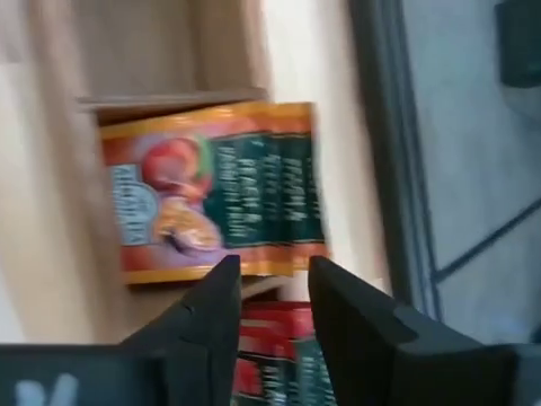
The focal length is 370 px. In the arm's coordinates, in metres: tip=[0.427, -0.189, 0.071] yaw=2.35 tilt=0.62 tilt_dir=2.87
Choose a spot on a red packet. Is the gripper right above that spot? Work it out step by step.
Red packet: at (267, 350)
Where the gripper would land: (216, 247)
Offset right in the image ≈ 0.011 m
Offset up in the image ≈ -0.035 m
Image right, in the arm's axes = (cos(yaw), sin(yaw)) = (cos(2.35), sin(2.35)) = (-0.703, 0.711)
Image up, in the arm's axes = (-sin(yaw), cos(yaw)) = (-0.711, -0.703)
Move = offset right × image right + offset up × image up = 0.011 × (-0.703, 0.711) + (-0.035) × (-0.711, -0.703) = (0.017, 0.032) m
Target = tip + move = (0.427, -0.189) + (0.017, 0.032) = (0.444, -0.157) m
Distance to move = √(0.017² + 0.032²) = 0.036 m
Lined up (within 0.02 m)? 0.036 ≥ 0.02, so no
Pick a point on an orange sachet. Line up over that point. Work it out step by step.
Orange sachet: at (211, 192)
Where the gripper would land: (216, 247)
Offset right in the image ≈ -0.002 m
Offset up in the image ≈ 0.022 m
Image right, in the arm's axes = (cos(yaw), sin(yaw)) = (cos(2.35), sin(2.35)) = (-0.703, 0.711)
Image up, in the arm's axes = (-sin(yaw), cos(yaw)) = (-0.711, -0.703)
Move = offset right × image right + offset up × image up = -0.002 × (-0.703, 0.711) + 0.022 × (-0.711, -0.703) = (-0.014, -0.017) m
Target = tip + move = (0.427, -0.189) + (-0.014, -0.017) = (0.413, -0.206) m
Distance to move = √((-0.014)² + (-0.017)²) = 0.022 m
Already lined up (within 0.02 m)? 0.022 ≥ 0.02, so no
